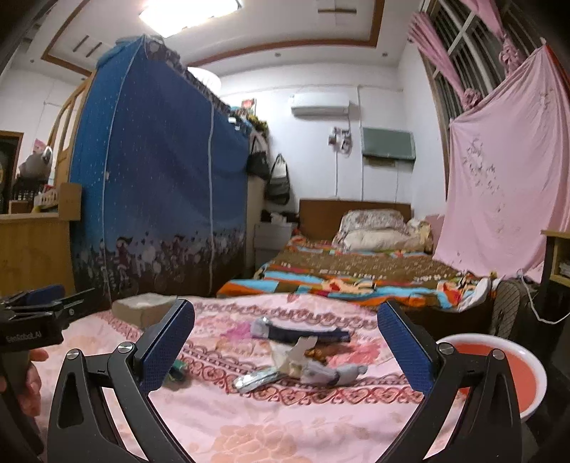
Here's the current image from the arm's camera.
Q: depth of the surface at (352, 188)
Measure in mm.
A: It's roughly 2605 millimeters from the lens.
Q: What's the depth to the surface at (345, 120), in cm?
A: It's 254.3 centimeters away.
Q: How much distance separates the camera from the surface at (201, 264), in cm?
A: I'd say 129.5 centimeters.
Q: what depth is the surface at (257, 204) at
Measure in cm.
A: Its depth is about 247.5 centimeters.
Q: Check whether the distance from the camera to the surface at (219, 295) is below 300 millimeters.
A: No.
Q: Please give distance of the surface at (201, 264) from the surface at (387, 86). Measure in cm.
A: Straight line: 328.7 centimeters.
